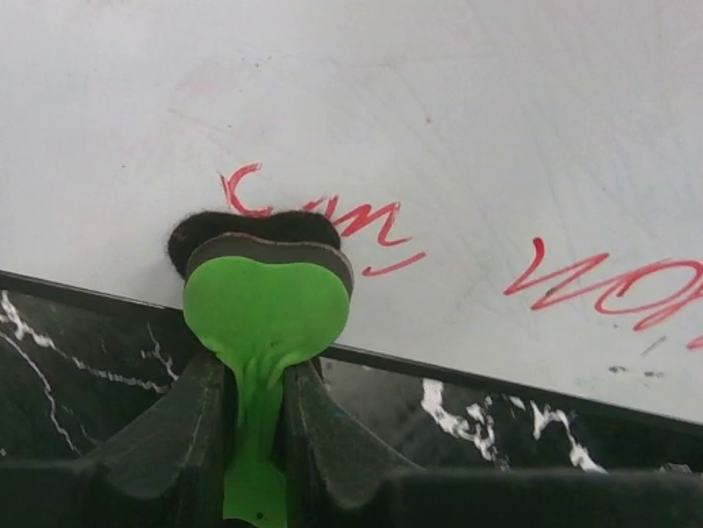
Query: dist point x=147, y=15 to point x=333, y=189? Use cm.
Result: 5.6 centimeters
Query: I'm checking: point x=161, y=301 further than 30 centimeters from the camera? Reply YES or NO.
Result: NO
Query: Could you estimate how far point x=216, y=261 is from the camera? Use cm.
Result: 11.7 centimeters
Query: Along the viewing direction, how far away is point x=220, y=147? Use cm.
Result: 13.3 centimeters
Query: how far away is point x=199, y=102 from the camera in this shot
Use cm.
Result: 13.0 centimeters
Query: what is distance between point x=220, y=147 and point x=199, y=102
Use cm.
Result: 1.1 centimeters
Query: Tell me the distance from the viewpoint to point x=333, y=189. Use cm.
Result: 14.0 centimeters
